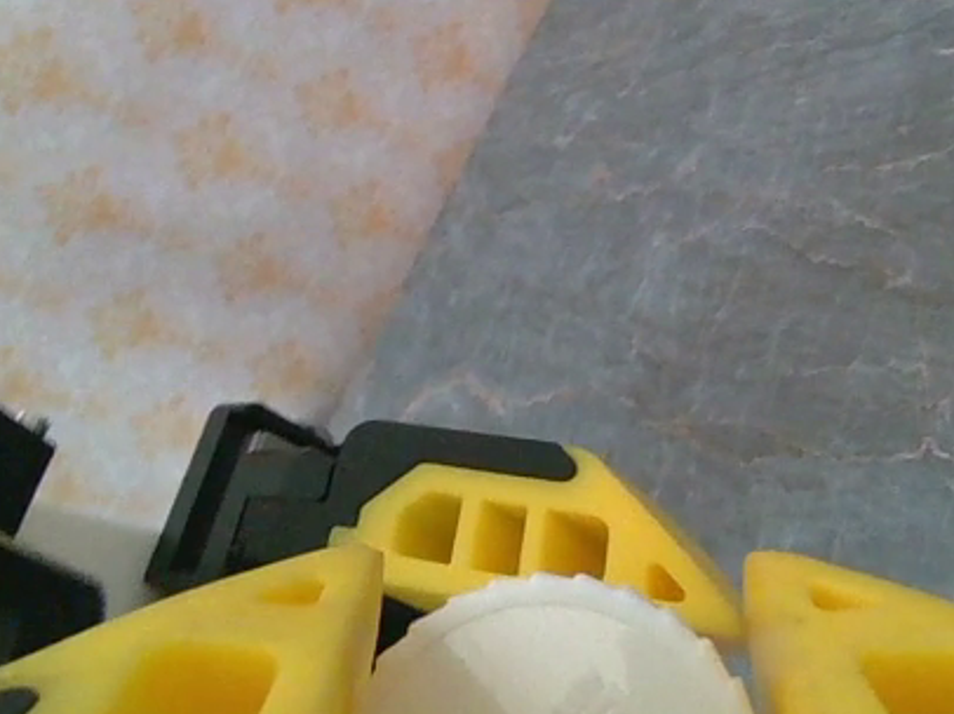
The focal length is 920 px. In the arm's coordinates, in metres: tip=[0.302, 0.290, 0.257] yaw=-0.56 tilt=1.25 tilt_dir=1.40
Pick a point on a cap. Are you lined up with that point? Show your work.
Cap: pixel (546, 696)
Where the gripper would land if lowered vertically: (577, 589)
Offset right in the picture ≈ 0.006 m (as if seen from straight overhead; perspective puts the point's pixel left of the landing spot)
Offset up in the picture ≈ -0.011 m
Picture right, in the arm's axes = (cos(yaw), sin(yaw)) = (cos(-0.56), sin(-0.56)) = (0.847, -0.531)
Picture up, in the arm's axes = (-sin(yaw), cos(yaw)) = (0.531, 0.847)
Move = offset right · picture right + offset up · picture up = 0.006 · (0.847, -0.531) + (-0.011) · (0.531, 0.847) = (-0.001, -0.013) m
Goal = tip + move = (0.302, 0.290) + (-0.001, -0.013) = (0.301, 0.277) m
Length of the move = √((-0.001)² + (-0.013)²) = 0.013 m
Lined up (within 0.02 m)? 0.013 < 0.02, so yes
